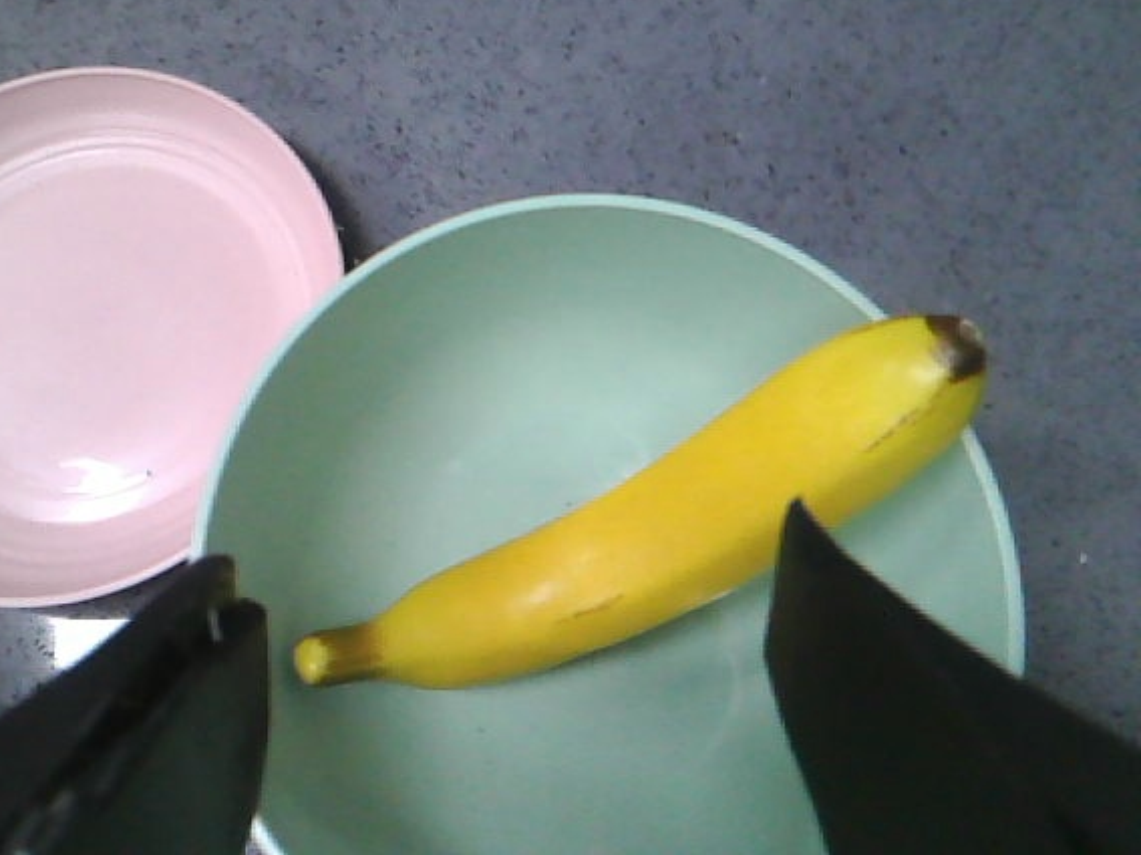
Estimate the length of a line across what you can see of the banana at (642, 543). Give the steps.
Physical size ≈ 18.0 cm
Endpoints: (399, 682), (983, 350)
Size in the image = √((983 − 399)² + (682 − 350)²) = 672 px
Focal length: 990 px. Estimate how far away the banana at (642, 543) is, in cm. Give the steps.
Depth = focal length × physical size ÷ size in the image = 990 × 18.0 ÷ 672 = 26.5 cm
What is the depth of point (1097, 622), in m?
0.319
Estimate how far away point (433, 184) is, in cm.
38.4
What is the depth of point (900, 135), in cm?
38.1
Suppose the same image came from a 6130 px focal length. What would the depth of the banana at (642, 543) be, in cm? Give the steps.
Depth = focal length × physical size ÷ size in the image = 6130 × 18.0 ÷ 672 = 164.2 cm
